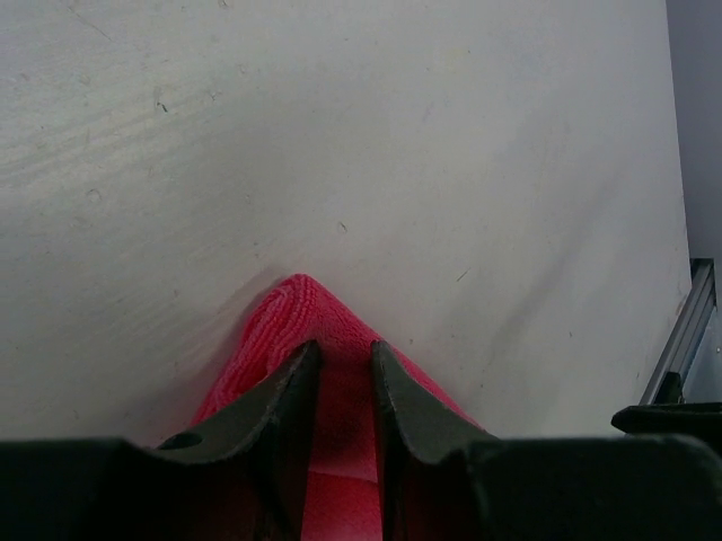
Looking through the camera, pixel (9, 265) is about 10.7 centimeters away.
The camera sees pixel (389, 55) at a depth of 18.7 centimeters.
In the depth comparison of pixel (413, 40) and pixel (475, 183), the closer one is pixel (413, 40).
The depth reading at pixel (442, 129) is 21.3 centimeters.
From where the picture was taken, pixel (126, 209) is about 12.4 centimeters away.
